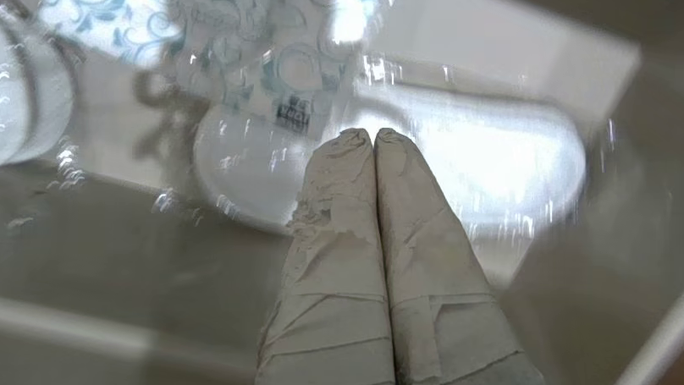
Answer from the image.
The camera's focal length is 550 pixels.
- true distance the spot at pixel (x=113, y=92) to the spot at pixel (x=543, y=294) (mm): 360
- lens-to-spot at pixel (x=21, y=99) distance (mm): 336
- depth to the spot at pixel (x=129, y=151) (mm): 413
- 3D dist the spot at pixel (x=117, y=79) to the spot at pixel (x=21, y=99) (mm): 71
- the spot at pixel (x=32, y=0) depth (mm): 346
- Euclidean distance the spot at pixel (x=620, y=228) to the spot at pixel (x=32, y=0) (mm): 415
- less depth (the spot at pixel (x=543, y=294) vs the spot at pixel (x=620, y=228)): spot at pixel (x=620, y=228)
